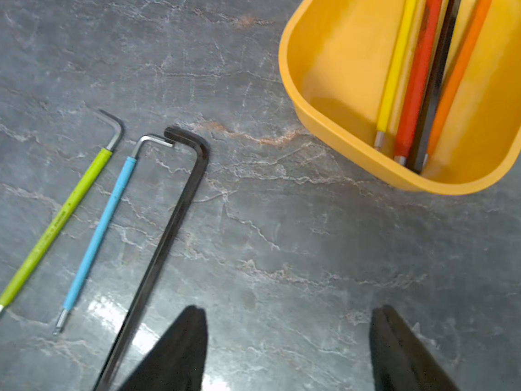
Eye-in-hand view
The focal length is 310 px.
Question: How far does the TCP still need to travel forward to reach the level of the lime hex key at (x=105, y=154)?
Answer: 16 cm

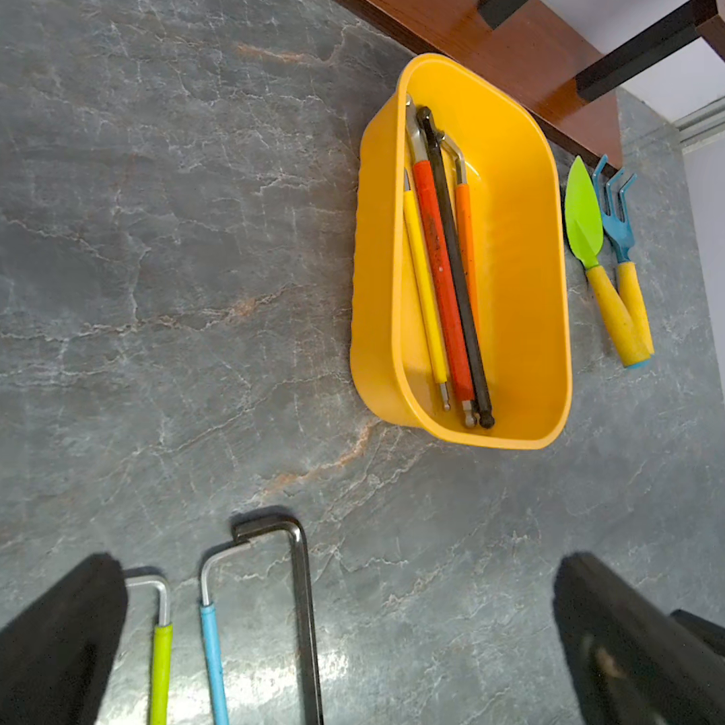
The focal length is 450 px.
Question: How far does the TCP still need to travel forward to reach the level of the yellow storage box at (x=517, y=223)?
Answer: 31 cm

